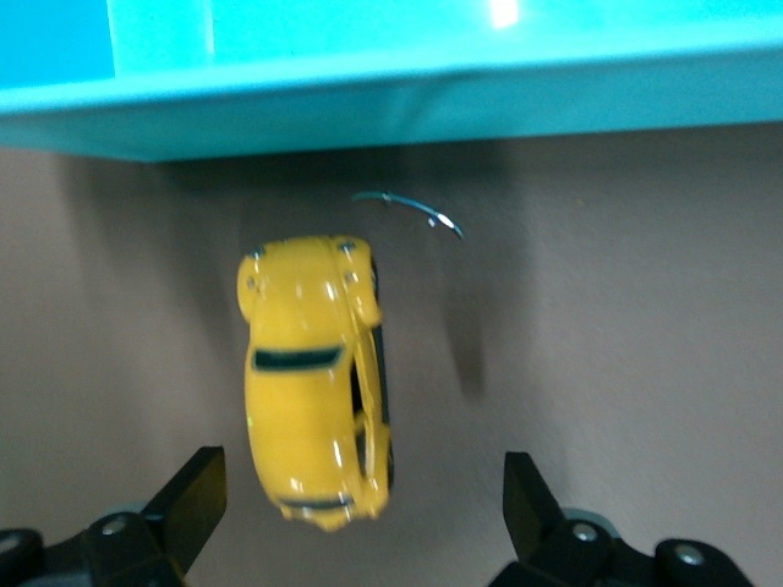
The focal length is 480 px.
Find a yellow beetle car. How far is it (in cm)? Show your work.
Position in the image: (316, 402)
Opposite edges: (303, 238), (327, 530)
Apparent size = √((327 - 303)² + (530 - 238)²) = 293 px
Real size ≈ 9.8 cm
Distance = focal length · real size / apparent size = 480 · 9.8 / 293 = 16.1 cm
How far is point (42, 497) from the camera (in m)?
0.21
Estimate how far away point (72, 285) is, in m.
0.20
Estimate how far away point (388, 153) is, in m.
0.17
